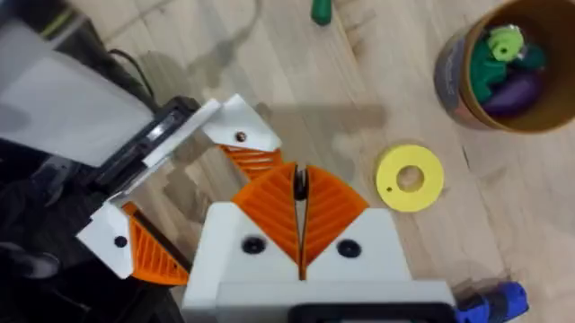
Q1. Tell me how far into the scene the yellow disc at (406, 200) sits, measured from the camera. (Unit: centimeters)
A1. 43.1 centimeters

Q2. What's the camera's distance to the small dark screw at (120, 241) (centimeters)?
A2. 26.6 centimeters

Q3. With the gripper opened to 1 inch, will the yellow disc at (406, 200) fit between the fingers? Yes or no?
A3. no

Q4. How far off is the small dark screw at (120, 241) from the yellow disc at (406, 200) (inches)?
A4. 13.1 inches

